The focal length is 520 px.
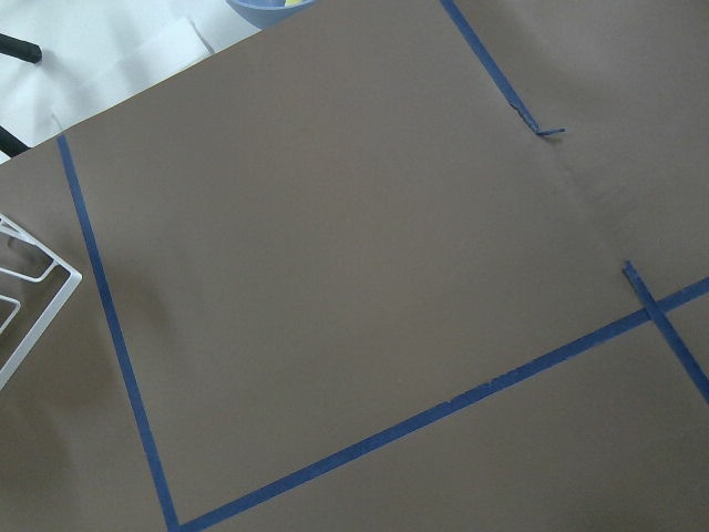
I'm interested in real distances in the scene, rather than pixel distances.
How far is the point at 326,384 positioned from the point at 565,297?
0.20m

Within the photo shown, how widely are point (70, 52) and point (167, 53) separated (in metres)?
0.14

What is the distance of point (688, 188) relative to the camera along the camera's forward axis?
1.318 ft

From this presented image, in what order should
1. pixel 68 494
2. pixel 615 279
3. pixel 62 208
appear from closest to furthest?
pixel 615 279 < pixel 68 494 < pixel 62 208

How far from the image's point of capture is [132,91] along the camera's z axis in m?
0.64

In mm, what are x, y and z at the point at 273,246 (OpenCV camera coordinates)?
(-71, -19, 448)

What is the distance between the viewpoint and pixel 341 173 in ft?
1.50

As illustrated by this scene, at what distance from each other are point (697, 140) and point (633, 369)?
0.635ft

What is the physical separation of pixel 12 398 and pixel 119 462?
0.12 m

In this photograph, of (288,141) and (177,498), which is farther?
(288,141)

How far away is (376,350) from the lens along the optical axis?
410 mm

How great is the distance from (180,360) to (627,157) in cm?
40.5

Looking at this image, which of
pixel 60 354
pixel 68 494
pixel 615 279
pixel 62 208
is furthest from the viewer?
pixel 62 208

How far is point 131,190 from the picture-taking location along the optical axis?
0.49 meters

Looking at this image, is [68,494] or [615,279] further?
[68,494]

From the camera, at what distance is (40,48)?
68.2 cm

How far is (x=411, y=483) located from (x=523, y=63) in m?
0.36

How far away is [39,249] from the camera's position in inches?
18.85

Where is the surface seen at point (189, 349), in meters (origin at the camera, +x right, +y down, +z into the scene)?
(-0.140, 0.068, 0.436)

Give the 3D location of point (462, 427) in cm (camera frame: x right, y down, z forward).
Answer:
(8.0, 11.8, 38.4)

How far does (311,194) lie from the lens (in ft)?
1.49

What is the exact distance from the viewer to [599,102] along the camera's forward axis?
17.03 inches
